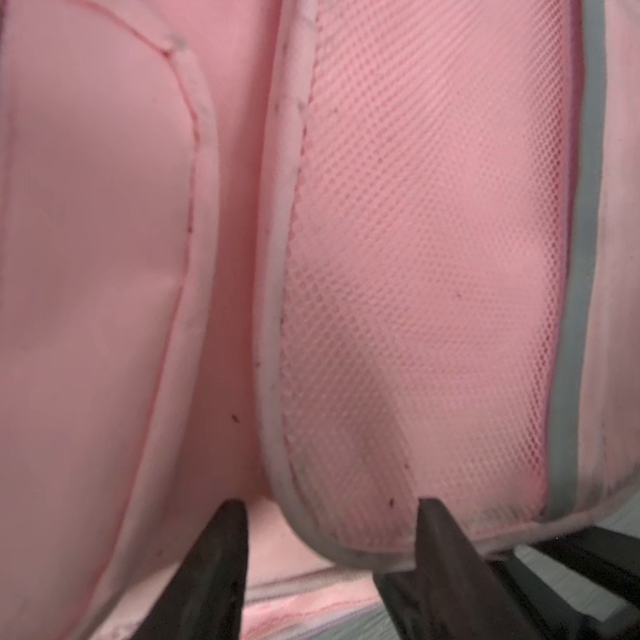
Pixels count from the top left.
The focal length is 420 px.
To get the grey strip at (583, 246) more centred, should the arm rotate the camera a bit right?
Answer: Yes.
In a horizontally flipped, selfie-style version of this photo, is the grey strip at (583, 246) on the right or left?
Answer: Left.
